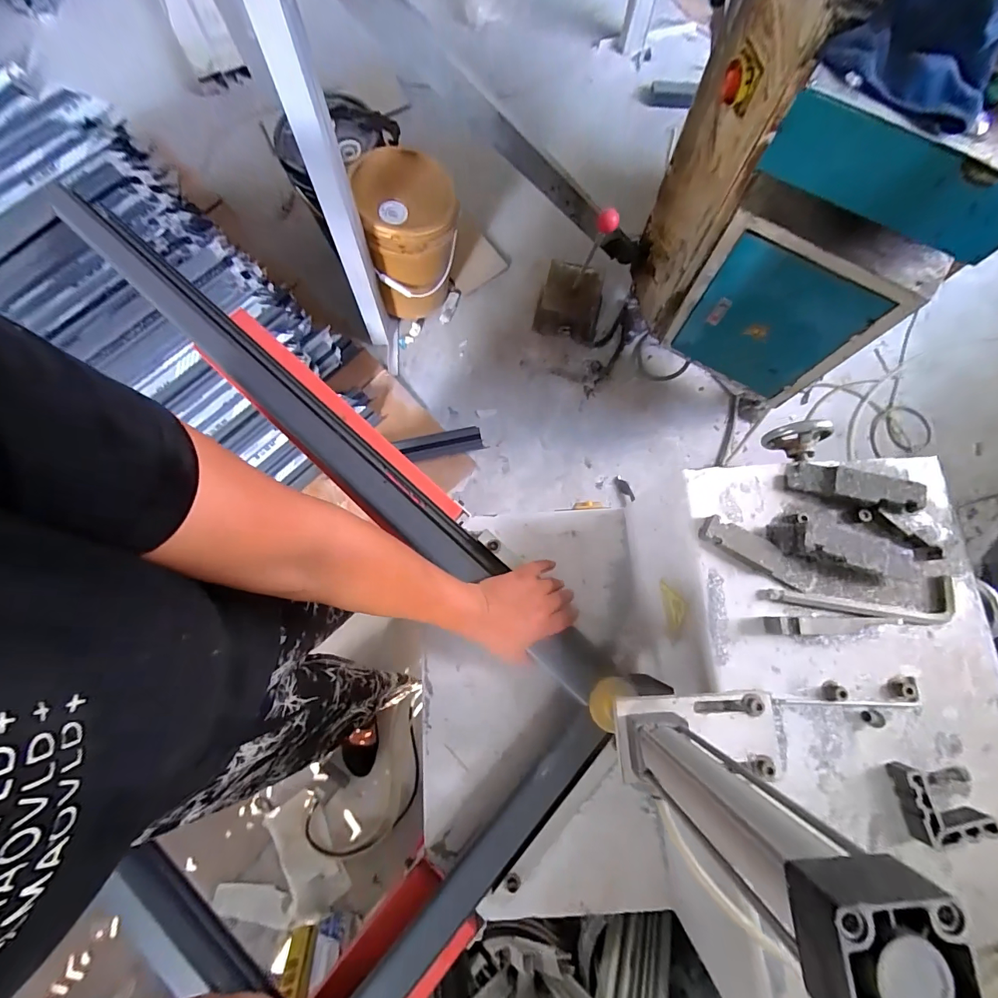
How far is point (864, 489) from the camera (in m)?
0.407
